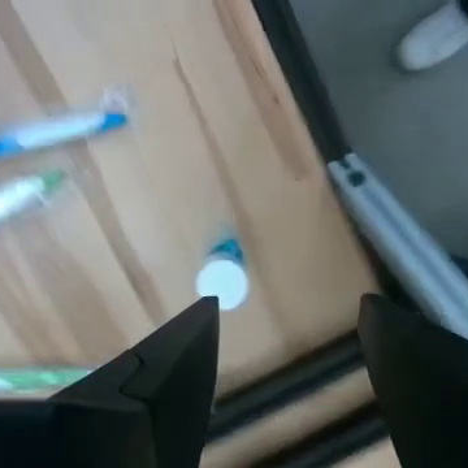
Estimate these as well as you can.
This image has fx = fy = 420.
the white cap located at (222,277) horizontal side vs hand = Left.
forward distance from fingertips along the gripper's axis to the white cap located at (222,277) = 72 mm.
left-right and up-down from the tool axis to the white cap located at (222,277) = 25 mm to the left; 24 mm down.
